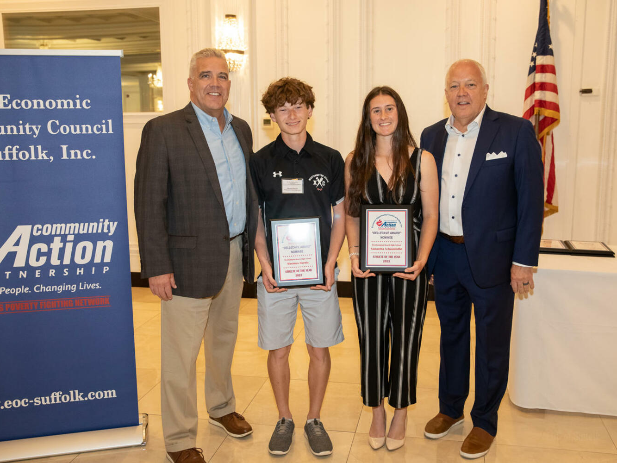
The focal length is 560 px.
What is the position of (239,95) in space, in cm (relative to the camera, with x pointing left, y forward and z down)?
(71, 579, -140)

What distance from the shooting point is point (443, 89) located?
5.58 meters

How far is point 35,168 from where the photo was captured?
275 centimetres

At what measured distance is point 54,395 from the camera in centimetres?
292

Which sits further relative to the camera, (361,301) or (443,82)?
(443,82)

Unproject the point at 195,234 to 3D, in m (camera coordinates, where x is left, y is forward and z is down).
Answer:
(0.55, 2.74, 0.02)

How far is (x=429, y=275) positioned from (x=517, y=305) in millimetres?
776

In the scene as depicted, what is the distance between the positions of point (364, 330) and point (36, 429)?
1804mm

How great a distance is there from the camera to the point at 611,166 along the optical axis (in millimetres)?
5329

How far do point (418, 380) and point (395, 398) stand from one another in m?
1.06

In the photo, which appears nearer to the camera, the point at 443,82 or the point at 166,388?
the point at 166,388

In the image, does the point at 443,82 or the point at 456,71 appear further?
the point at 443,82

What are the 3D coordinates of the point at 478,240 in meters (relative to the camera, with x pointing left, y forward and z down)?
(-0.85, 2.84, 0.04)

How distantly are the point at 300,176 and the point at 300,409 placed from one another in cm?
158

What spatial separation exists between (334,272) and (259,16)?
3764 mm

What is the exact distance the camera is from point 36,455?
114 inches

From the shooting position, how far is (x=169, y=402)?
285 centimetres

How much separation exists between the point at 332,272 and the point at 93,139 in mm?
1373

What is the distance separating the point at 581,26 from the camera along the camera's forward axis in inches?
204

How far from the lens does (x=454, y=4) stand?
536 centimetres

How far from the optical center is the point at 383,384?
9.64ft
